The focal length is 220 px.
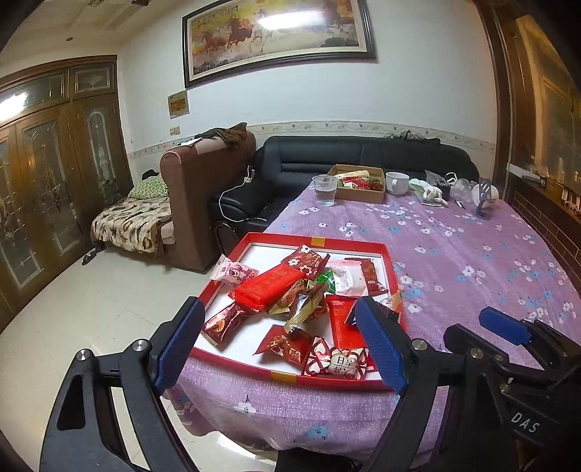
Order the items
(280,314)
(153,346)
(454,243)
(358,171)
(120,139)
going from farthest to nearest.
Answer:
(120,139)
(358,171)
(454,243)
(280,314)
(153,346)

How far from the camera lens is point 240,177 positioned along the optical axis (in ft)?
5.701

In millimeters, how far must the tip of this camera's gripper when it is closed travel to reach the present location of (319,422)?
148

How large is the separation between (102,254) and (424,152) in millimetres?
3267

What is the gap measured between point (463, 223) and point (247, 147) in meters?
1.684

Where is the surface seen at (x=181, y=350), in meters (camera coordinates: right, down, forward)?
(-0.041, 0.046, 0.078)

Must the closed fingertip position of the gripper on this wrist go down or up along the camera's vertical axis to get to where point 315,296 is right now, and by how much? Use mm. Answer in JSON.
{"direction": "down", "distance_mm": 28}

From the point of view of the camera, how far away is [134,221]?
1649 millimetres

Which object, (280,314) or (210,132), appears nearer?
(280,314)

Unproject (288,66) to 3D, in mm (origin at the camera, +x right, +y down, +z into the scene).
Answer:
(78, -1507, 1547)

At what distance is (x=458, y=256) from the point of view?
0.358 meters

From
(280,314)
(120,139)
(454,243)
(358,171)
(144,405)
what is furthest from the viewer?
(120,139)

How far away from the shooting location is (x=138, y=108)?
86.33 inches

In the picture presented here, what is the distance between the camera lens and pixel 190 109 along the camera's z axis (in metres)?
2.028

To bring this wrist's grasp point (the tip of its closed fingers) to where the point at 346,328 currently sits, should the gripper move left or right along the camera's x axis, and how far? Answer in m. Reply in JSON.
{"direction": "right", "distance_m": 0.076}

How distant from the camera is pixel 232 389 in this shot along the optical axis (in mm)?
196

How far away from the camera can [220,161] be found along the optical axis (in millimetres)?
1497

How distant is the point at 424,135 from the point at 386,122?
36.0 cm

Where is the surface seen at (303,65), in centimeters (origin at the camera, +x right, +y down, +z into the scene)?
(20.8, -148.8, 150.4)

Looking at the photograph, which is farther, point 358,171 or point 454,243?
point 358,171

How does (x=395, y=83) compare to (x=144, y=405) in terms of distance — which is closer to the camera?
(x=144, y=405)

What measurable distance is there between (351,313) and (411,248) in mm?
264

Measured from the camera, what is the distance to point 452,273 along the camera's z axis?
1.061ft

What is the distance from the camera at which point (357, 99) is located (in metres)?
1.529

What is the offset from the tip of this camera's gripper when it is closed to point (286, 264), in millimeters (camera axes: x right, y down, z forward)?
(11, 7, 216)

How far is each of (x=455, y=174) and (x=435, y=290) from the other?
1591 millimetres

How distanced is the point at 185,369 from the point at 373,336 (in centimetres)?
22.5
